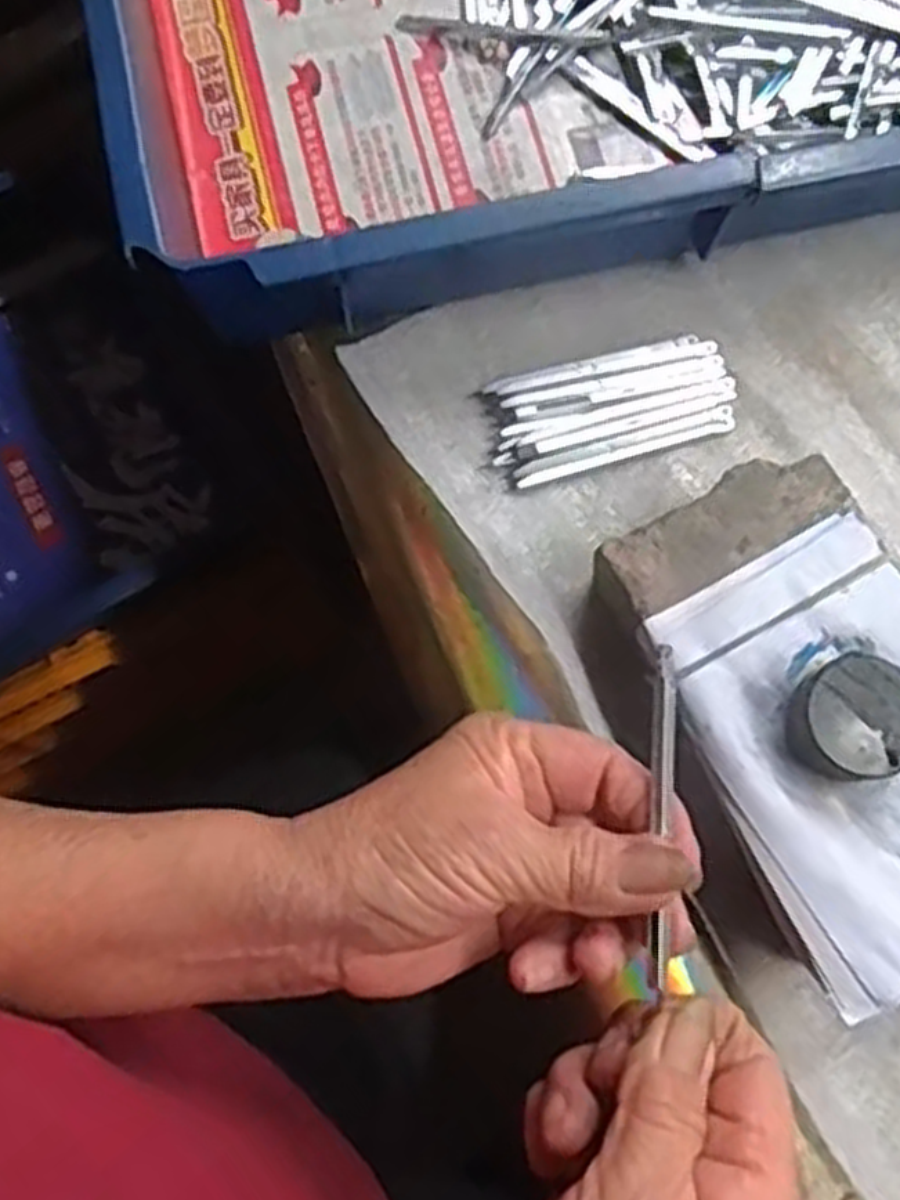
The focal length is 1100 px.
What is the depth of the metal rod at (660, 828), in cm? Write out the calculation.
Opposite edges: (667, 651), (656, 995)
Actual size ≈ 9.5 cm
Apparent size = √((667 − 656)² + (995 − 651)²) = 344 px
Distance = focal length × actual size / apparent size = 1100 × 9.5 / 344 = 30.4 cm
